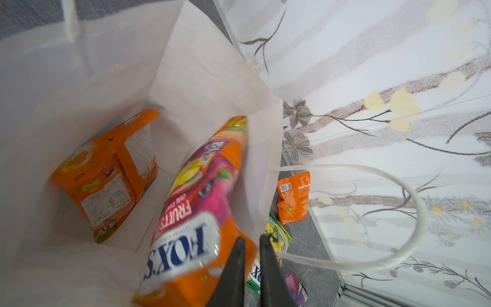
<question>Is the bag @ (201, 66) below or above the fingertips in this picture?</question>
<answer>above</answer>
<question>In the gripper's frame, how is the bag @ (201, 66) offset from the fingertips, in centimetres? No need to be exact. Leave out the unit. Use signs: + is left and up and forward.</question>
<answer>[4, 8, 11]</answer>
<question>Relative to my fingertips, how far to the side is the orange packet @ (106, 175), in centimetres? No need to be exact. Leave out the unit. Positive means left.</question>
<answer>16</answer>
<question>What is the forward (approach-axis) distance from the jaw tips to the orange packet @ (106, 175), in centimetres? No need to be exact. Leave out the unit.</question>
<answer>10</answer>
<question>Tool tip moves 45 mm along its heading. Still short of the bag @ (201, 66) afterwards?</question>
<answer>yes</answer>
